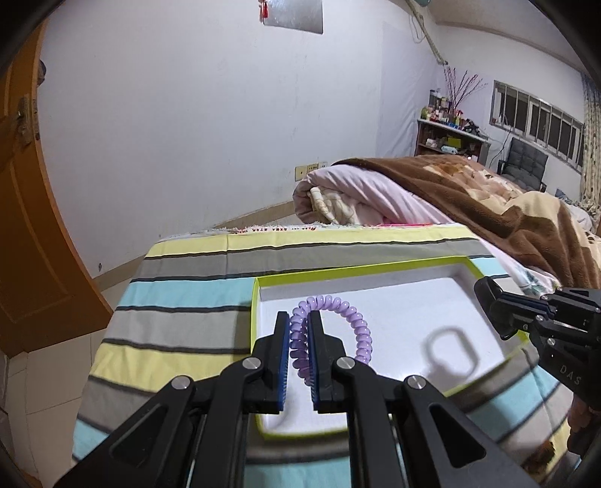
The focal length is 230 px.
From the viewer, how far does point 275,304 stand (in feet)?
0.782

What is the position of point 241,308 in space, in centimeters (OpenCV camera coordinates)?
(-5.8, 5.3, 23.5)

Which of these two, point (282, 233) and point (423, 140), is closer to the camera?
point (282, 233)

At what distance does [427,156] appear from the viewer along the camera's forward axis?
875 mm

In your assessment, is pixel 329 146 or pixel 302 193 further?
pixel 329 146

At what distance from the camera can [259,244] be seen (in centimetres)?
32.2

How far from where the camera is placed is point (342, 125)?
132.9cm

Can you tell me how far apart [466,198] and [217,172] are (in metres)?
1.068

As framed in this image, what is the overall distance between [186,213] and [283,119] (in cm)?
72.1

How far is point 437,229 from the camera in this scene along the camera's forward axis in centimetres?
35.8

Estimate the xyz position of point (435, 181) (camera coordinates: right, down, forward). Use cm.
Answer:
(41.8, -23.0, 58.0)

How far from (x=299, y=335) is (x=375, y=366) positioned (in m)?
0.108

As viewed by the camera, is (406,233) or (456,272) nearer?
(456,272)

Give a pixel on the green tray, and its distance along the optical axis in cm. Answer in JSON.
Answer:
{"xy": [254, 300], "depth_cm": 20.7}

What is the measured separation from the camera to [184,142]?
0.875 m

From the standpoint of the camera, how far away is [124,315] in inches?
8.45

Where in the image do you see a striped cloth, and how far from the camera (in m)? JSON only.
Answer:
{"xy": [188, 300], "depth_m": 0.240}

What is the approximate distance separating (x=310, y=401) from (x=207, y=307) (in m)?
0.145

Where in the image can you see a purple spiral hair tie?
(331, 330)

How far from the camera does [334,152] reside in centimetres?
140.9
